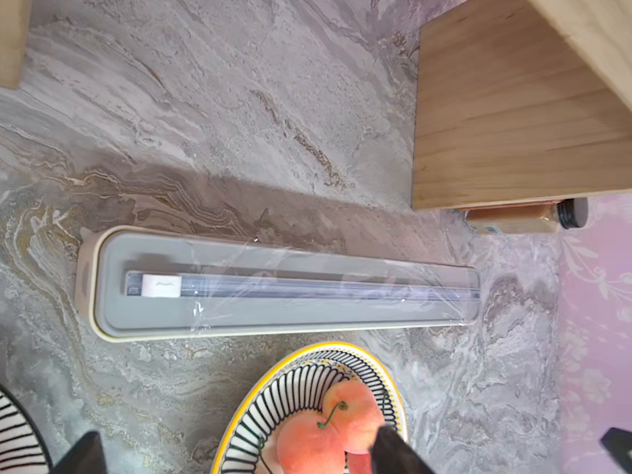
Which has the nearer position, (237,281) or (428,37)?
(237,281)

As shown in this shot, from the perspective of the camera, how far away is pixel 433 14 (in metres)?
0.48

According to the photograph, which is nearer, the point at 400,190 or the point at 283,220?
the point at 283,220

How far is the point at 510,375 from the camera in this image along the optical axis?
0.58 meters

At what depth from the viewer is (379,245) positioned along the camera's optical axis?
39.9 cm

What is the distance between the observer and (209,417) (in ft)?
0.86

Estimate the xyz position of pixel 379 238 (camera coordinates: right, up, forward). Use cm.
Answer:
(5.9, -0.1, 39.9)

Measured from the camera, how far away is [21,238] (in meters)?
0.18

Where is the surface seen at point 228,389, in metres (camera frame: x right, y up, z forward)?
(-0.067, -0.108, 0.273)

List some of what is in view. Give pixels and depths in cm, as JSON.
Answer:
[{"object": "plastic wrap", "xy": [317, 282], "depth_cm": 24.9}]

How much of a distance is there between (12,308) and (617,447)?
15.94 inches

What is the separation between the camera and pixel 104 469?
0.288 feet

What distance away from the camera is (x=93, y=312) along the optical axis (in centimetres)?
15.9

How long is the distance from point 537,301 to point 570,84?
39.0 cm

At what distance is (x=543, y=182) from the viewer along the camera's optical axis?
0.35m

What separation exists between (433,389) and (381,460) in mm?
395

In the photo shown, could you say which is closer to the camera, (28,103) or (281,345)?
(28,103)

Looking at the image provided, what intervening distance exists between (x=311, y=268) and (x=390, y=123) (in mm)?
227
